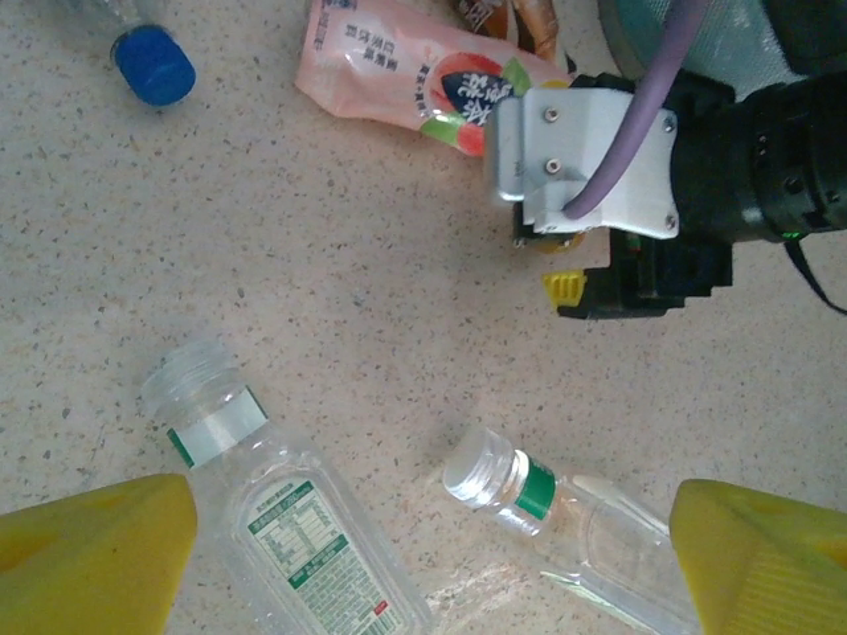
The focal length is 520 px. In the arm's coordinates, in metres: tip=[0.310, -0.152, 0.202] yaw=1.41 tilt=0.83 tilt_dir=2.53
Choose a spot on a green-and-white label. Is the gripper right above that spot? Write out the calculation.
Green-and-white label: pixel (285, 516)
Going straight down, the gripper lands at: (290, 474)
Gap right in the picture ~ -0.001 m
Gap up in the picture ~ -0.016 m
Picture right, in the arm's axes = (cos(yaw), sin(yaw)) = (cos(1.41), sin(1.41)) = (0.160, 0.987)
Picture up, in the arm's axes = (-sin(yaw), cos(yaw)) = (-0.987, 0.160)
Move = gap right * picture right + gap up * picture up = -0.001 * (0.160, 0.987) + (-0.016) * (-0.987, 0.160) = (0.016, -0.004) m
Target = tip + move = (0.310, -0.152) + (0.016, -0.004) = (0.326, -0.156) m
Length of the move = sqrt(0.016**2 + (-0.004)**2) = 0.016 m
Lined up (within 0.02 m)? 0.016 < 0.02, so yes
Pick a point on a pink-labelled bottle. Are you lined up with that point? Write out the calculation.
Pink-labelled bottle: pixel (417, 73)
Going straight down, the gripper lands at: (290, 474)
Gap right in the picture ~ 0.056 m
Gap up in the picture ~ 0.214 m
Picture right, in the arm's axes = (cos(yaw), sin(yaw)) = (cos(1.41), sin(1.41)) = (0.160, 0.987)
Picture up, in the arm's axes = (-sin(yaw), cos(yaw)) = (-0.987, 0.160)
Move = gap right * picture right + gap up * picture up = 0.056 * (0.160, 0.987) + 0.214 * (-0.987, 0.160) = (-0.202, 0.090) m
Target = tip + move = (0.310, -0.152) + (-0.202, 0.090) = (0.108, -0.062) m
Length of the move = sqrt((-0.202)**2 + 0.090**2) = 0.221 m
Lined up (within 0.02 m)? 0.221 >= 0.02, so no
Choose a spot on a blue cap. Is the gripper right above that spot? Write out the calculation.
Blue cap: pixel (152, 66)
Going straight down, the gripper lands at: (290, 474)
Gap right in the picture ~ -0.074 m
Gap up in the picture ~ 0.181 m
Picture right, in the arm's axes = (cos(yaw), sin(yaw)) = (cos(1.41), sin(1.41)) = (0.160, 0.987)
Picture up, in the arm's axes = (-sin(yaw), cos(yaw)) = (-0.987, 0.160)
Move = gap right * picture right + gap up * picture up = -0.074 * (0.160, 0.987) + 0.181 * (-0.987, 0.160) = (-0.190, -0.044) m
Target = tip + move = (0.310, -0.152) + (-0.190, -0.044) = (0.120, -0.196) m
Length of the move = sqrt((-0.190)**2 + (-0.044)**2) = 0.195 m
Lined up (within 0.02 m)? 0.195 >= 0.02, so no
